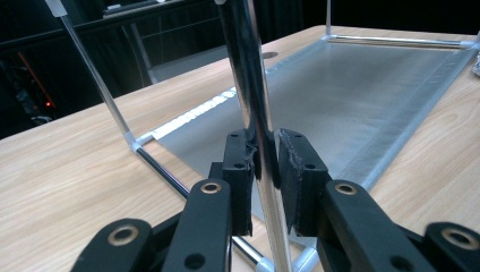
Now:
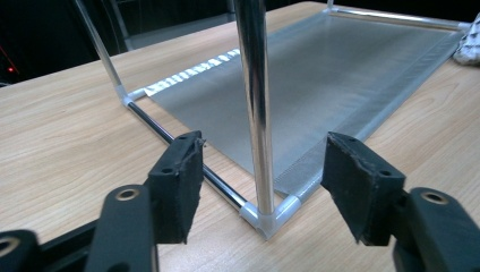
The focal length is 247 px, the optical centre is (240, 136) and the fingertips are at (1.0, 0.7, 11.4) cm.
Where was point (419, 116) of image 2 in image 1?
[443, 132]
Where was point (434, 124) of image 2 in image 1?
[457, 141]
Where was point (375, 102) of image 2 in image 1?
[386, 133]
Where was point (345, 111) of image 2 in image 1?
[356, 145]
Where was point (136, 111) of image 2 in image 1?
[145, 158]
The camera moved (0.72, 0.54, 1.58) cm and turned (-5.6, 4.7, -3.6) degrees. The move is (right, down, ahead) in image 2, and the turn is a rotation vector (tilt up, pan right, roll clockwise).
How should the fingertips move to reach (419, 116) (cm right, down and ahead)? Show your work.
Same point in image 1: (443, 132)
Lens distortion: small
With the camera's turn undone = (443, 132) rotated by (5.6, -4.7, 3.6) degrees = (412, 120)
Parallax in x = 412 - 419 = -7 px, too small to triangulate
Depth ≈ 24.9 cm
Right of the camera ≈ 18.3 cm
Down from the camera ≈ -2.1 cm
From the fingertips = (right, down, depth) - fingertips = (18.3, -2.1, 24.9) - (1.0, 0.7, 11.4) = (17.3, -2.8, 13.5) cm
Would the fingertips close on that exact spot? no
